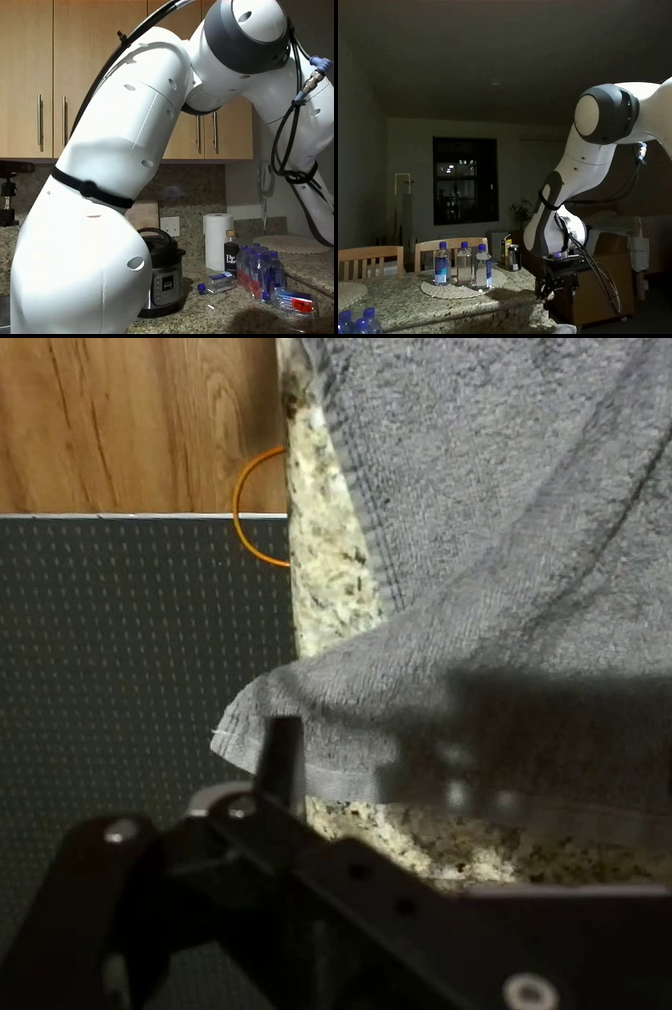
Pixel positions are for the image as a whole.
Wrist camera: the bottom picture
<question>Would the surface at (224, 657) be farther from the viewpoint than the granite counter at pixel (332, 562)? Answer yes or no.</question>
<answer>Yes.</answer>
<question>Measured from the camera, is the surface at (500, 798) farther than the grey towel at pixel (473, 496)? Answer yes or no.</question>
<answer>Yes.</answer>
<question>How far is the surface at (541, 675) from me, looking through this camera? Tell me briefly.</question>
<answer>Somewhere near 1.0ft.</answer>
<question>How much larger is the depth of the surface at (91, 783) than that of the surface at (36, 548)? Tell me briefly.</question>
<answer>Roughly 0.8ft farther from the camera.</answer>
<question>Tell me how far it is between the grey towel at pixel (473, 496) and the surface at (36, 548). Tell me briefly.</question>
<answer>3.9ft</answer>
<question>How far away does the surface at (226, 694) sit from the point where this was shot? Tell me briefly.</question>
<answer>I'd say 4.7ft.</answer>
